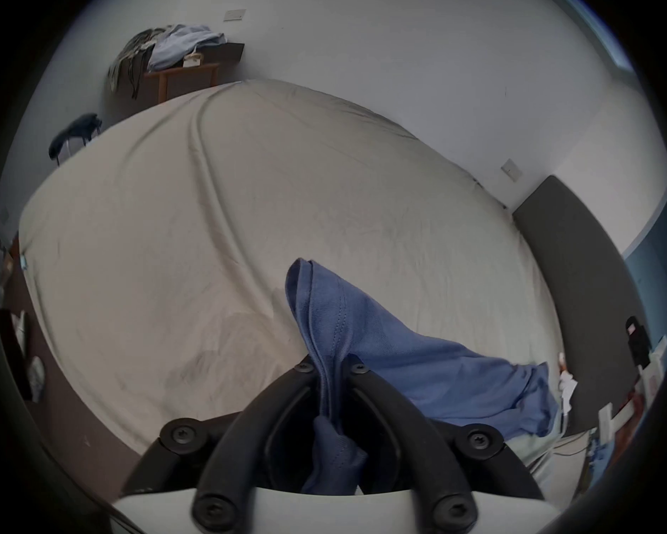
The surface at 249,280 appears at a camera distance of 9 inches.
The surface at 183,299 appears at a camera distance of 7 inches.
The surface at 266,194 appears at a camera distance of 12 inches.
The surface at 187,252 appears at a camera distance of 8 inches.
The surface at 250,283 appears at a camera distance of 8 inches.
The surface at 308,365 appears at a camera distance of 4 inches.
